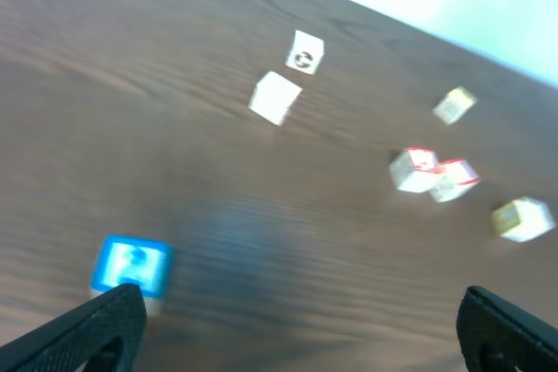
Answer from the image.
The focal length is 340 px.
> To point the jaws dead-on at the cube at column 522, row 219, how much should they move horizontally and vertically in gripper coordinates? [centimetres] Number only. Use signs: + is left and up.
[-22.0, -10.7]
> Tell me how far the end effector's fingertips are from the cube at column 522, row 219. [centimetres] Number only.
32.5
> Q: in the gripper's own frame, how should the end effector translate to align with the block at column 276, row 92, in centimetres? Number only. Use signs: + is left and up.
[1.9, 1.1]
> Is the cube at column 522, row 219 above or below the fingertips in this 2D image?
above
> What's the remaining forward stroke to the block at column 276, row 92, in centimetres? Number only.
23.1
